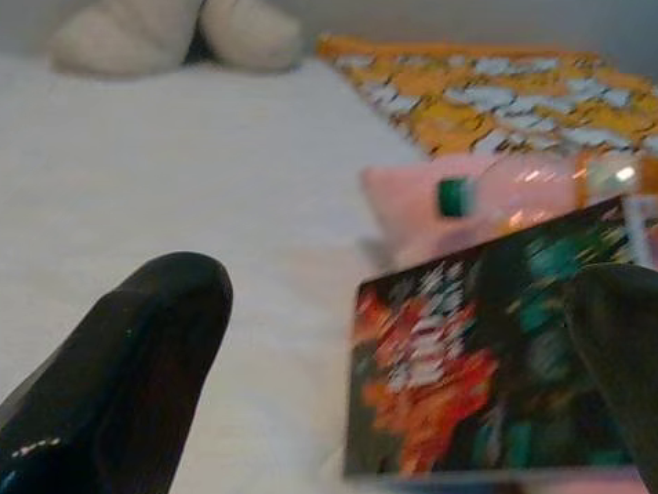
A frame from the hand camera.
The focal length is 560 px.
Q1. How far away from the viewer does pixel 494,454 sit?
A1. 0.288 metres

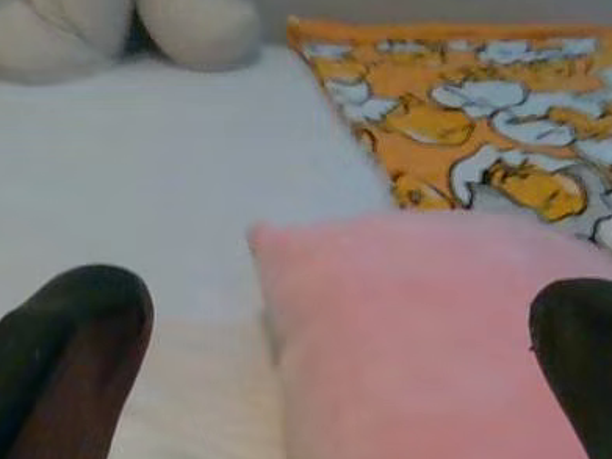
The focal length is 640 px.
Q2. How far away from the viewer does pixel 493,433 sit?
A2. 0.229 metres

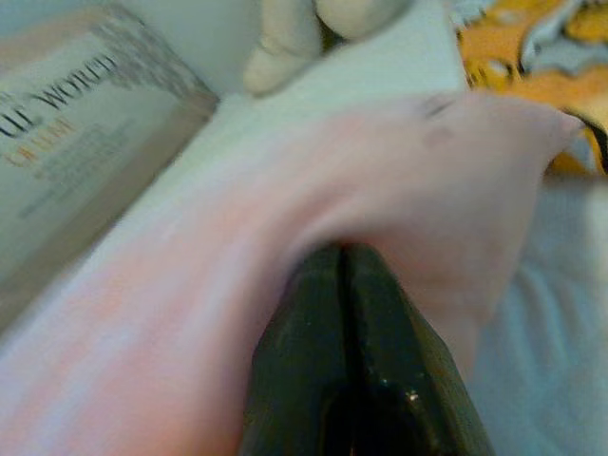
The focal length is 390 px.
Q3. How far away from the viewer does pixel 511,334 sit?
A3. 0.218 metres

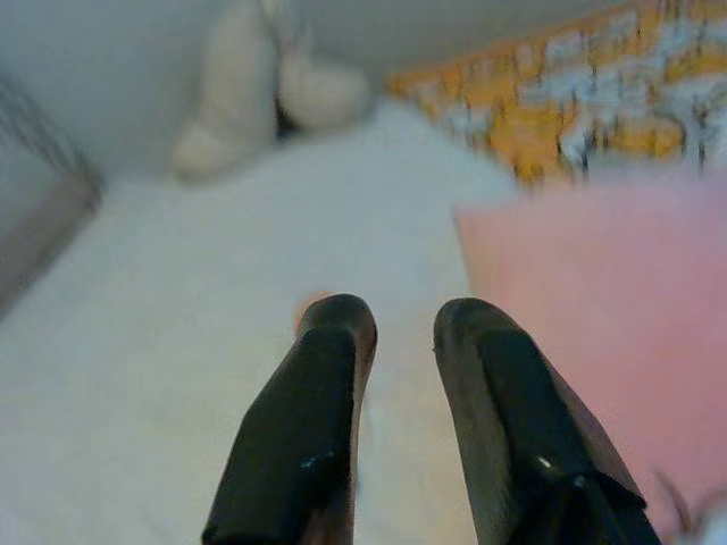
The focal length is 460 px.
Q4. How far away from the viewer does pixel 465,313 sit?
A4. 0.086 metres

